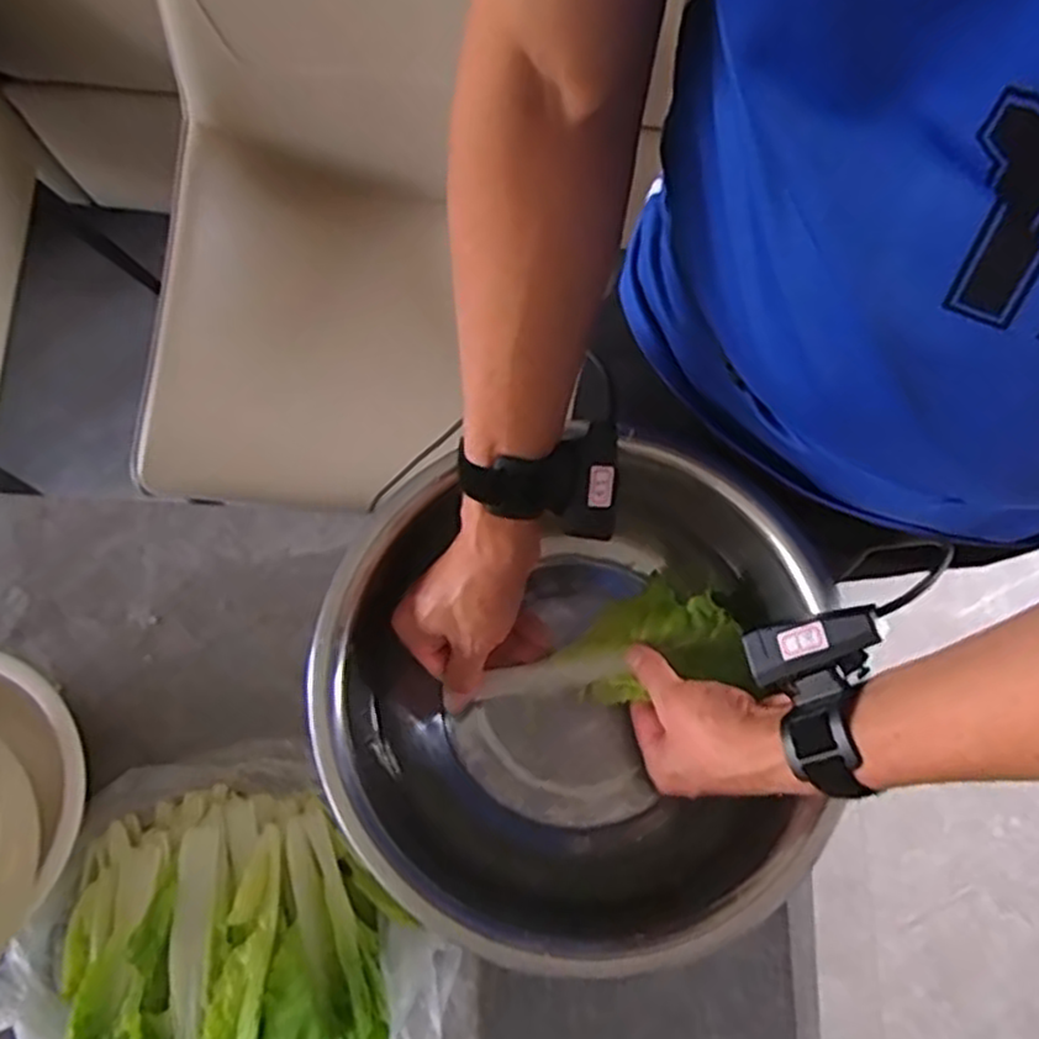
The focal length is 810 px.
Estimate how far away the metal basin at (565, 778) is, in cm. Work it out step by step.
Endpoints: (623, 432), (623, 976)
Physical size ≈ 35.4 cm
Size in the image = 976 - 432 = 544 px
Distance from the camera = focal length * physical size / size in the image = 810 * 35.4 / 544 = 52.7 cm
